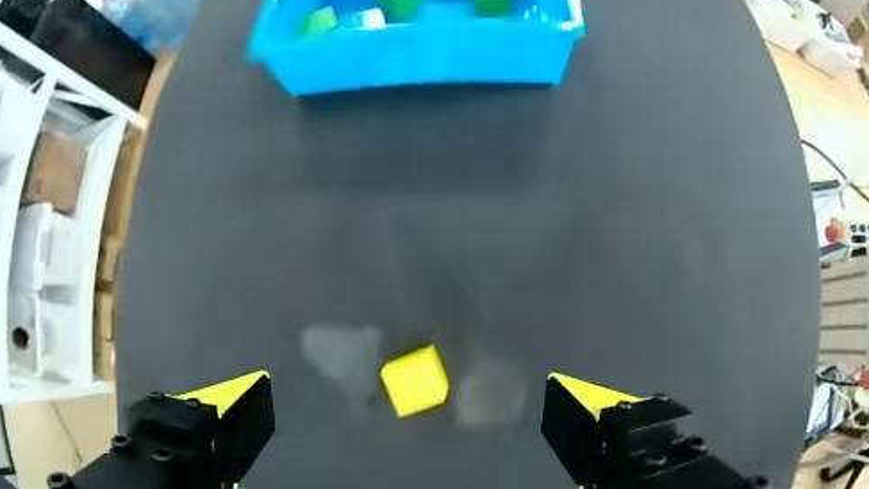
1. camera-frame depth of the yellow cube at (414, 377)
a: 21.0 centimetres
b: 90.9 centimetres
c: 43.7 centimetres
a: 21.0 centimetres
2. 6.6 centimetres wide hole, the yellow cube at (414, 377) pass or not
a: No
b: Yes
b: Yes
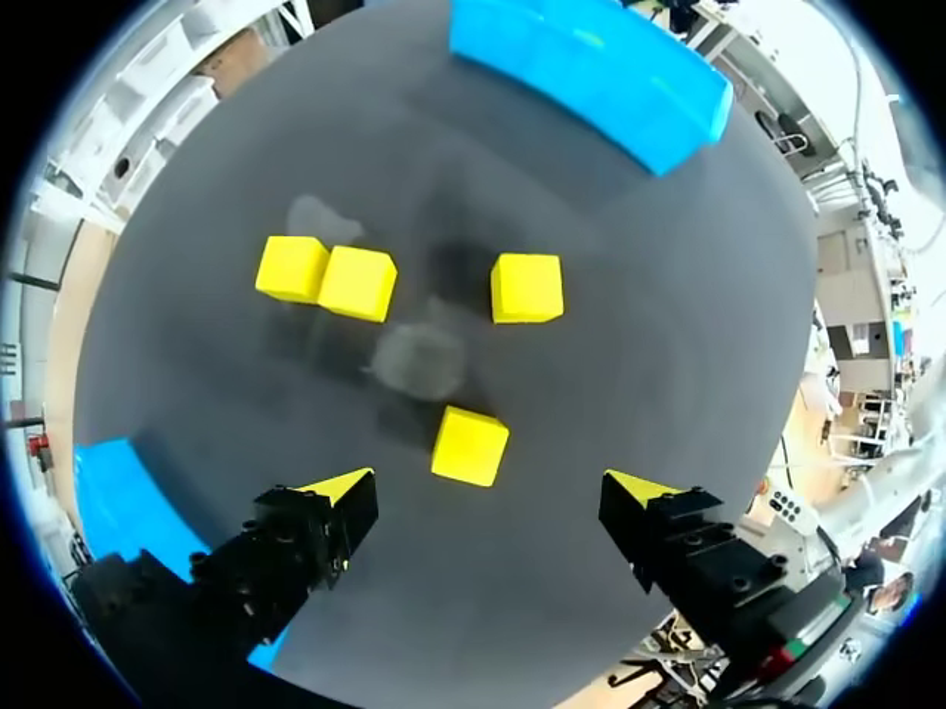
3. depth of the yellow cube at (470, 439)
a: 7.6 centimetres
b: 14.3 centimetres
b: 14.3 centimetres
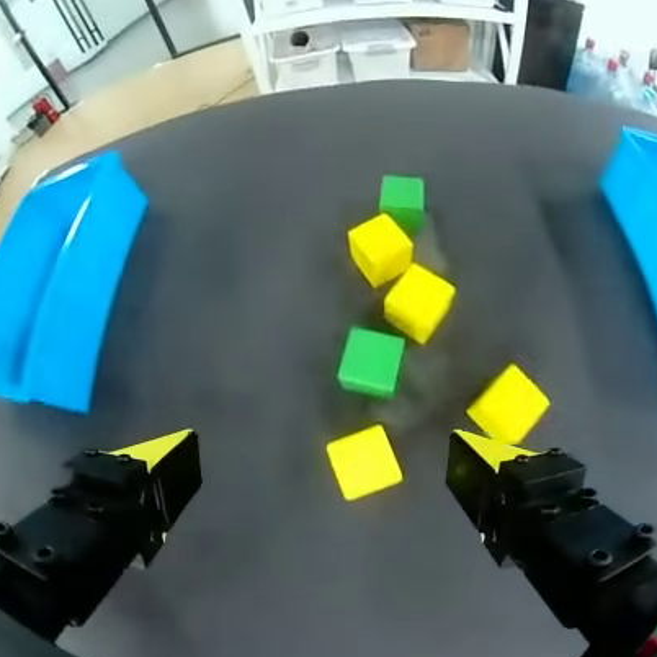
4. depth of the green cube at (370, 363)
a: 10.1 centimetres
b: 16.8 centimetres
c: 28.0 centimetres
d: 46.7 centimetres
b: 16.8 centimetres
